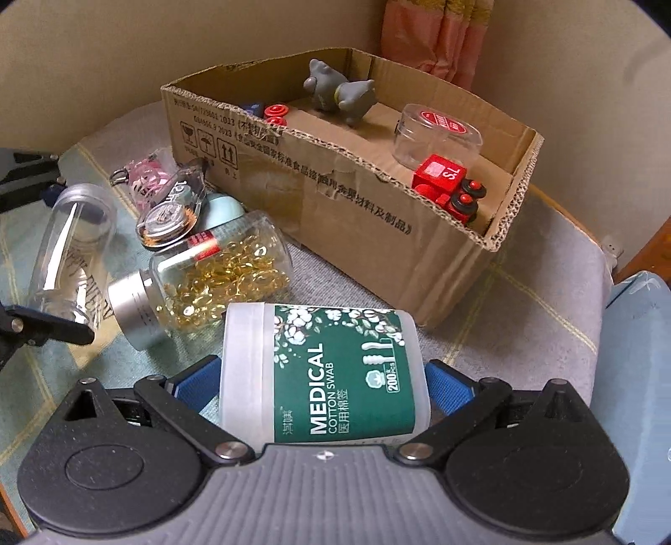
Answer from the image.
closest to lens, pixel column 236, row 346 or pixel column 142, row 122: pixel column 236, row 346
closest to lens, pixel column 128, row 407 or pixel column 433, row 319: pixel column 128, row 407
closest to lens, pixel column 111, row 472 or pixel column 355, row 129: pixel column 111, row 472
